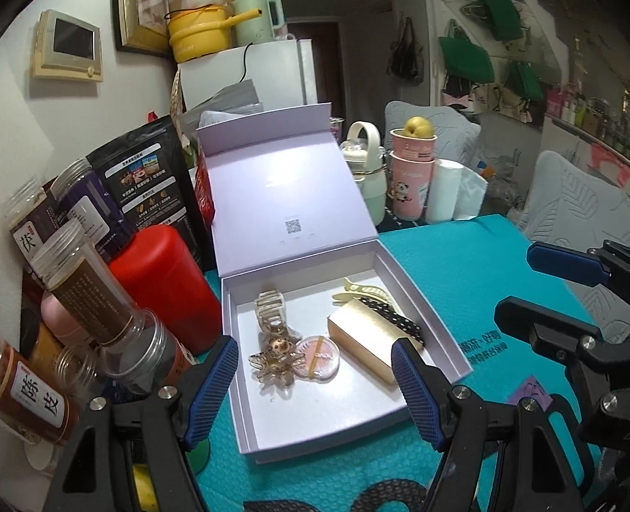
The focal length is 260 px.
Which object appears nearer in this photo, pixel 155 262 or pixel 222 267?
pixel 155 262

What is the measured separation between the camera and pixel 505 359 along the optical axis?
0.800 ft

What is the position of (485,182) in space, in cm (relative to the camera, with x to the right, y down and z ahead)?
(31.3, -14.0, 38.9)

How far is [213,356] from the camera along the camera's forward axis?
0.093 meters

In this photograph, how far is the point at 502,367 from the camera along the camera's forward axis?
0.779ft

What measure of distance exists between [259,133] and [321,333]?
0.328 m

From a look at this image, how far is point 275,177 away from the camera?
380mm

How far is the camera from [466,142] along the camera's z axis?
0.519 m

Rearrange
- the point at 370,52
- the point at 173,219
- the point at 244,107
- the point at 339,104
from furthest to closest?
the point at 339,104 > the point at 370,52 > the point at 244,107 > the point at 173,219

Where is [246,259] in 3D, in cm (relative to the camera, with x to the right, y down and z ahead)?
(-8.9, 0.4, 33.1)

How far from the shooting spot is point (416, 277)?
369mm

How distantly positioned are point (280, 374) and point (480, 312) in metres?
0.280

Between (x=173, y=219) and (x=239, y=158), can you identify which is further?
(x=239, y=158)

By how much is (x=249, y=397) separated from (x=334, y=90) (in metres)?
3.999

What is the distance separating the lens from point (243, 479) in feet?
0.578

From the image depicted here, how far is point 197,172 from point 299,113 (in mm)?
196

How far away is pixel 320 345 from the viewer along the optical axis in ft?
0.926

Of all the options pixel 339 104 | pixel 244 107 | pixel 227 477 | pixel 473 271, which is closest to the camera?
pixel 227 477

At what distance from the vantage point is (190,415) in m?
0.061

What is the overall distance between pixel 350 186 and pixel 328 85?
371.0 centimetres

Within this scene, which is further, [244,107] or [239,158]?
[244,107]

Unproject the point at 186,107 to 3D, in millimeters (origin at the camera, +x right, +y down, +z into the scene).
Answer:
(-479, -570, 781)

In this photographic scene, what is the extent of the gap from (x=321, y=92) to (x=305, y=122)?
3.598m
